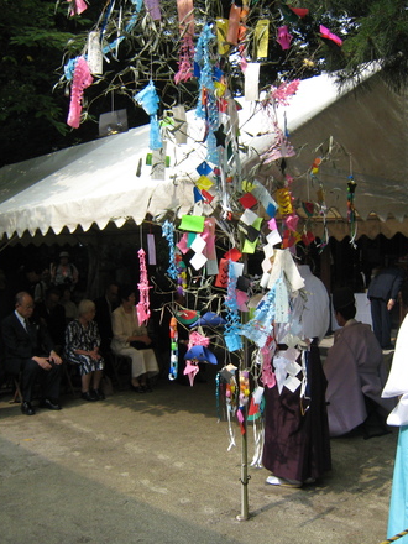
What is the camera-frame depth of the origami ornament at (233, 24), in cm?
346.9
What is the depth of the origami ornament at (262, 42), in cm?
362.5
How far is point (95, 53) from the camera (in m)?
4.004
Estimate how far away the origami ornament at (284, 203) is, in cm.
379.9
